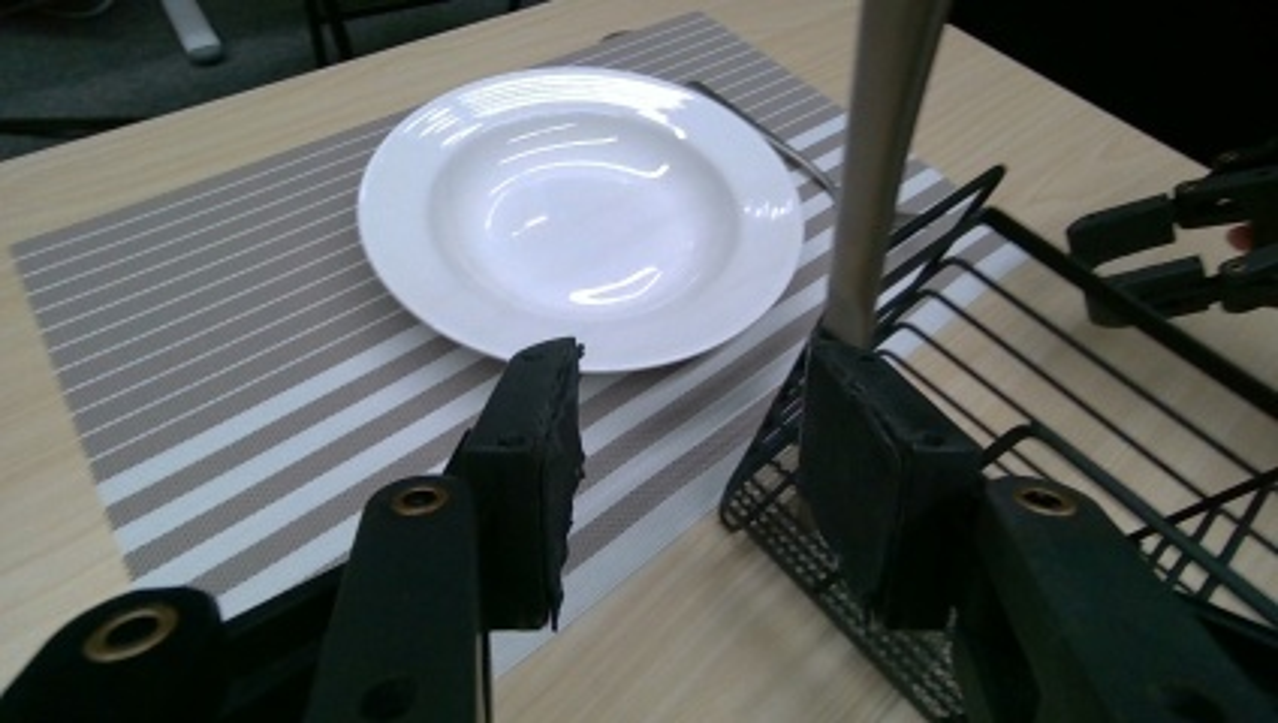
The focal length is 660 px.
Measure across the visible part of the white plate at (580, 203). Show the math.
Actual size ≈ 20.5 cm
Opposite edges: (360, 218), (800, 218)
Size in the image = 800 − 360 = 440 px
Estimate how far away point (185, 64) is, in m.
1.40
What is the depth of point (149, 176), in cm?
34.4
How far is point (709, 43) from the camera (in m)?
0.47
